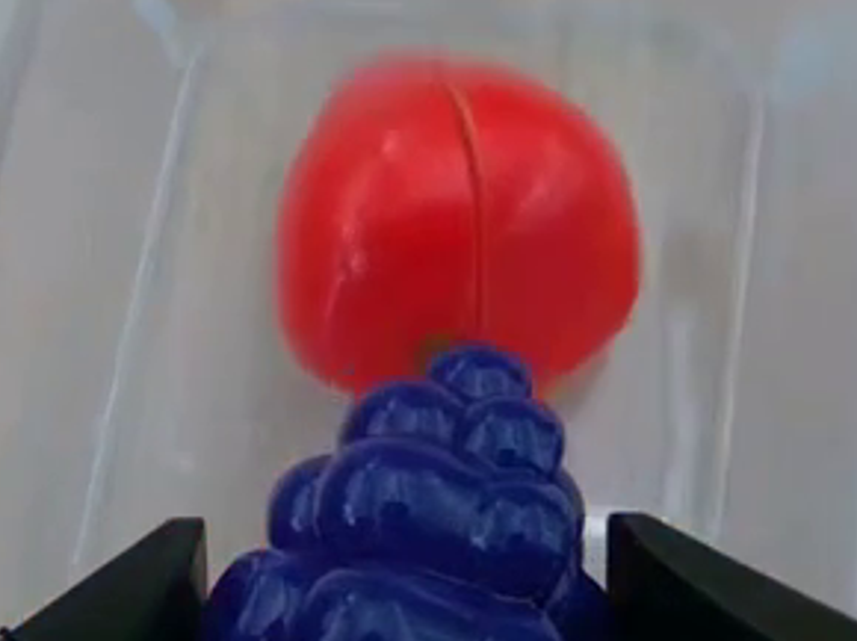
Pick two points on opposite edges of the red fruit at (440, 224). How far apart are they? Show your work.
Real size ≈ 5.7 cm
Edges: (279, 224), (633, 224)
Size in the image = 633 − 279 = 354 px
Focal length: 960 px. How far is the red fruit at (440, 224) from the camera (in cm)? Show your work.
Distance = focal length × real size / size in the image = 960 × 5.7 / 354 = 15.5 cm
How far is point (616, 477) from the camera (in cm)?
18.6
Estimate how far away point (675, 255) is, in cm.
19.3
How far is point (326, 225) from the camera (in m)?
0.150
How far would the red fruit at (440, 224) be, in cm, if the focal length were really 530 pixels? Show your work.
Distance = focal length × real size / size in the image = 530 × 5.7 / 354 = 8.5 cm
